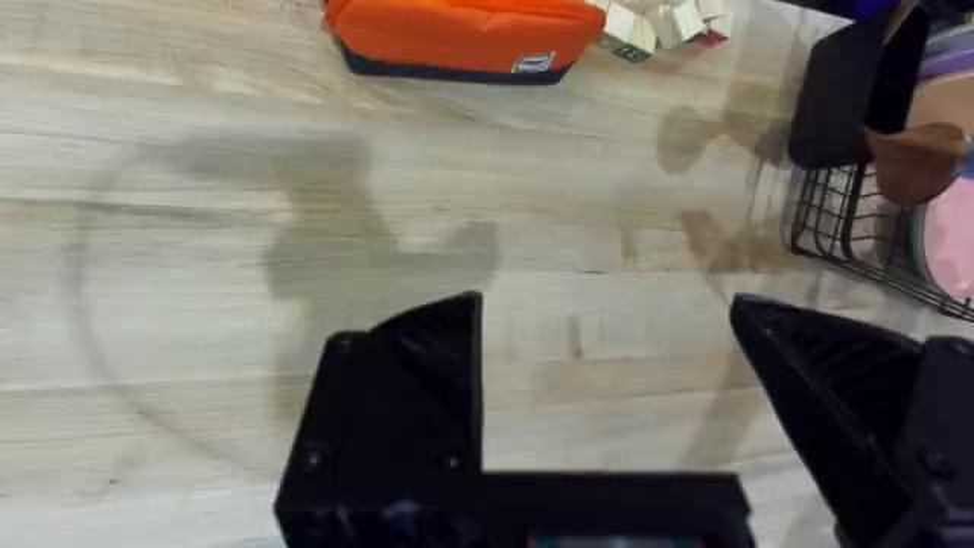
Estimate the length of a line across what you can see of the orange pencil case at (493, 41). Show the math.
Actual size ≈ 21.5 cm
Opposite edges: (338, 41), (592, 41)
Size in the image = 592 - 338 = 254 px
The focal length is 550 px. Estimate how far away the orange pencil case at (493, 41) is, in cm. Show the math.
Distance = focal length · actual size / size in the image = 550 · 21.5 / 254 = 46.6 cm
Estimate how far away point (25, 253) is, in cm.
39.8
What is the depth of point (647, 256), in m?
0.60
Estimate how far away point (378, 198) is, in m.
0.49
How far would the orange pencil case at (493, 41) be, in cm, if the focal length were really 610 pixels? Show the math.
Distance = focal length · actual size / size in the image = 610 · 21.5 / 254 = 51.6 cm
